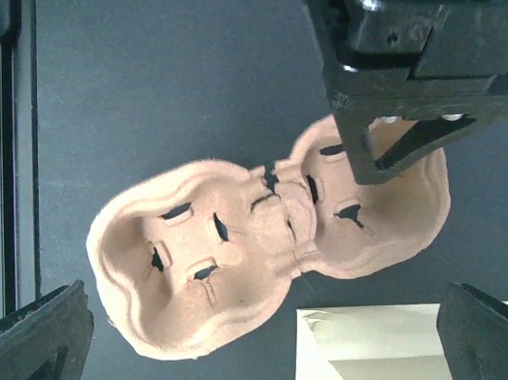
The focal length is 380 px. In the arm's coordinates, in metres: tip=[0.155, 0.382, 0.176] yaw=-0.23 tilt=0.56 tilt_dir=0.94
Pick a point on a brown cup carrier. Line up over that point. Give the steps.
Brown cup carrier: at (198, 250)
Where the gripper would land: (206, 235)
Gap right in the picture ≈ -0.005 m
Gap up in the picture ≈ -0.009 m
Picture right, in the arm's axes = (cos(yaw), sin(yaw)) = (cos(-0.23), sin(-0.23)) = (0.974, -0.228)
Picture up, in the arm's axes = (-sin(yaw), cos(yaw)) = (0.228, 0.974)
Move = gap right × picture right + gap up × picture up = -0.005 × (0.974, -0.228) + (-0.009) × (0.228, 0.974) = (-0.007, -0.008) m
Target = tip + move = (0.155, 0.382) + (-0.007, -0.008) = (0.148, 0.374) m
Length of the move = √((-0.007)² + (-0.008)²) = 0.011 m
Lined up to begin with (within 0.02 m)? 0.011 < 0.02, so yes
